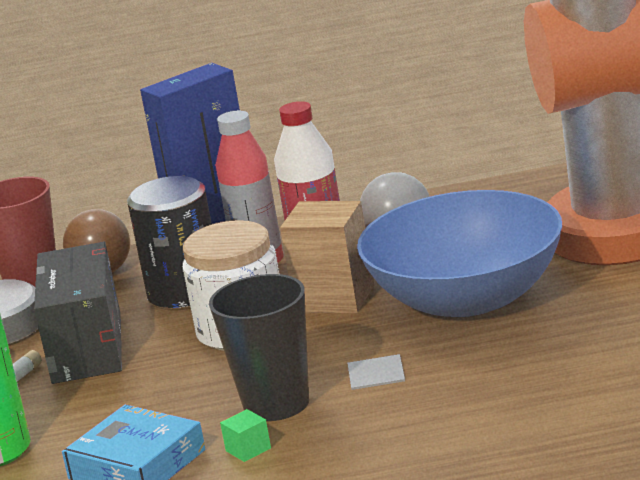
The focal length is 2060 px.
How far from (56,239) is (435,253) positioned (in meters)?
2.511

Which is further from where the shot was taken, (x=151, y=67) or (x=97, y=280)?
(x=151, y=67)

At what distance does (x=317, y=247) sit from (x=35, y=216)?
0.303m

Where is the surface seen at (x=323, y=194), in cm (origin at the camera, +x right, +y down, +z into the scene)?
(0.3, -4.3, 194.2)

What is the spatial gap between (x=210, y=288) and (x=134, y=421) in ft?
0.561

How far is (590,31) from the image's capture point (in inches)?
71.68

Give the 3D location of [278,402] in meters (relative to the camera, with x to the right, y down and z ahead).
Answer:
(-0.035, 0.136, 1.714)

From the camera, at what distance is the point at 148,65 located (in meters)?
5.292

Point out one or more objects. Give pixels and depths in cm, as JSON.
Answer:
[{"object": "cup", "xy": [24, 226], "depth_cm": 198.9}, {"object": "cube", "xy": [245, 435], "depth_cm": 166.3}]

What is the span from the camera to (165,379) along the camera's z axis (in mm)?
1822

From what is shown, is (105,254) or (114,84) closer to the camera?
(105,254)

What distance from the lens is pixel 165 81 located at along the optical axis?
6.527 ft

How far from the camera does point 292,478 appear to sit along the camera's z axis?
1.635 metres

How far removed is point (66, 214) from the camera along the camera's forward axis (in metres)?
4.467

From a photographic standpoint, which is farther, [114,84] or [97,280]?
[114,84]

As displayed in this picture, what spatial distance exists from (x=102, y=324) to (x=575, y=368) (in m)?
0.421

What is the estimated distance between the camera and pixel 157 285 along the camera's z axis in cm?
193.7

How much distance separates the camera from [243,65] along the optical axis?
16.993ft
